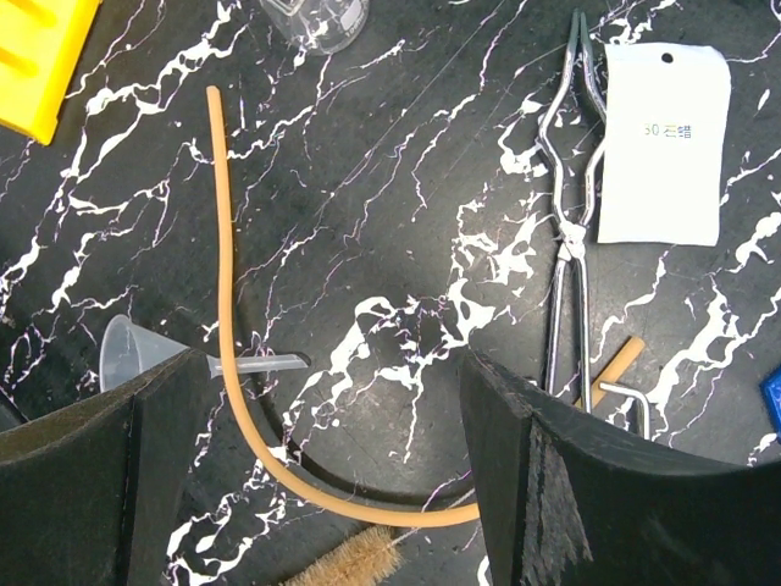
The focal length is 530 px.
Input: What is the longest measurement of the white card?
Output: close to 9.5 cm
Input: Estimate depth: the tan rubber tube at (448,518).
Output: It's 26.6 cm away.
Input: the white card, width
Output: 5.7 cm, roughly.
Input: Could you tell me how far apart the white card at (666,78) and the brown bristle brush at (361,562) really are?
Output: Straight line: 28.4 cm.
